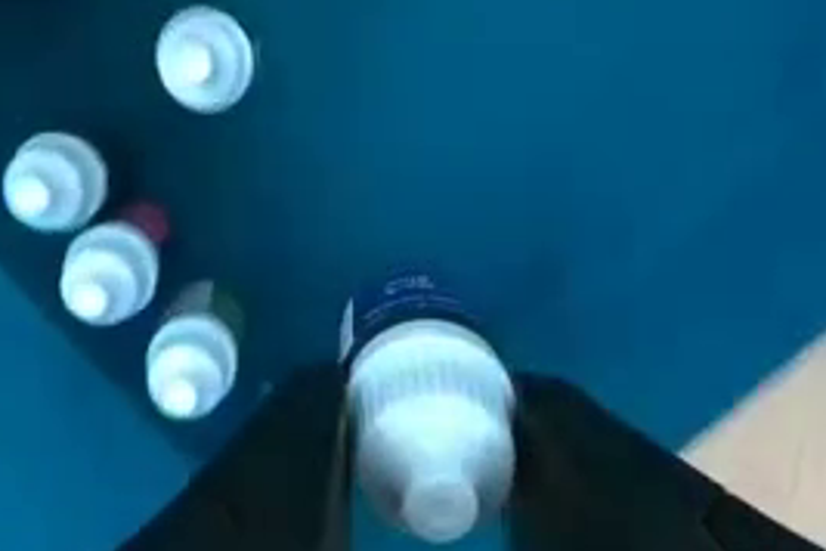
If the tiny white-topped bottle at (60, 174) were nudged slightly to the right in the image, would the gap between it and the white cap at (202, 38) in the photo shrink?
Yes
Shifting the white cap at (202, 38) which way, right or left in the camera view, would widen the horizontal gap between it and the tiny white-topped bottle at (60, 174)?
Right
